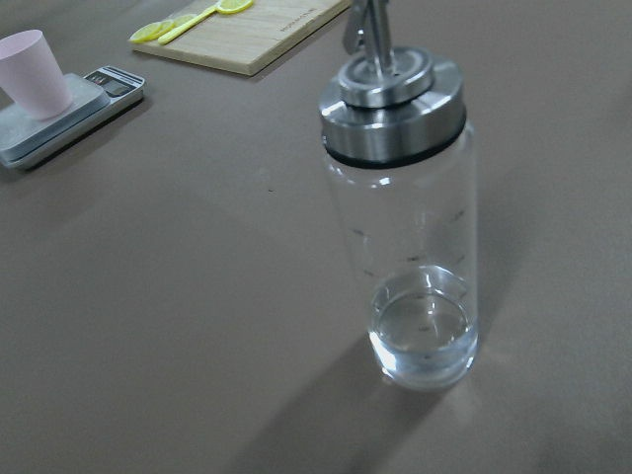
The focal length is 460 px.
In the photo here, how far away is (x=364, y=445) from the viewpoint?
0.784ft

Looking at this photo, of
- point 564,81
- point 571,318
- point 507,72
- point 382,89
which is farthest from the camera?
point 507,72

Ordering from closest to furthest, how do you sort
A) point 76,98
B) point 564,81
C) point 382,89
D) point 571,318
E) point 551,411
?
point 382,89 → point 551,411 → point 571,318 → point 564,81 → point 76,98

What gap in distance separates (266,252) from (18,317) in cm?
21.8

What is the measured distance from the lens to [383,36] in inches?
5.89

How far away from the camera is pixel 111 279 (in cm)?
38.2

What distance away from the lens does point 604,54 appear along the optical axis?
0.422 m

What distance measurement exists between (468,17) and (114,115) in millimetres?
462

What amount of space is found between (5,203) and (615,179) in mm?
601

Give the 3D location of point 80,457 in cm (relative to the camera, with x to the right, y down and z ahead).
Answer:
(-14.4, 13.5, 27.6)

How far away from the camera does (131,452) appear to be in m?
0.270

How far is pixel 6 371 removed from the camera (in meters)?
0.341

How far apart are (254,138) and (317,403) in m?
0.300

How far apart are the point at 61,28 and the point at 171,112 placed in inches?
25.87

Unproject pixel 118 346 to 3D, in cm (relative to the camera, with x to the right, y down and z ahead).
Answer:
(-14.4, 8.0, 33.0)

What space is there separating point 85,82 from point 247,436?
55.6 cm

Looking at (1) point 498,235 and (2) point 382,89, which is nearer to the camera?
(2) point 382,89

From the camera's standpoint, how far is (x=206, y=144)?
0.495 metres

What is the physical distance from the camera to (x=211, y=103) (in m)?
0.560

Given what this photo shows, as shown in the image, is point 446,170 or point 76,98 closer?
point 446,170

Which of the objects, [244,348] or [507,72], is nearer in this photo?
[244,348]

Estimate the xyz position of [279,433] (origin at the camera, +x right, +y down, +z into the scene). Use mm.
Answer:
(-21, 110, 255)

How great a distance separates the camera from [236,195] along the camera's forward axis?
41.8 cm
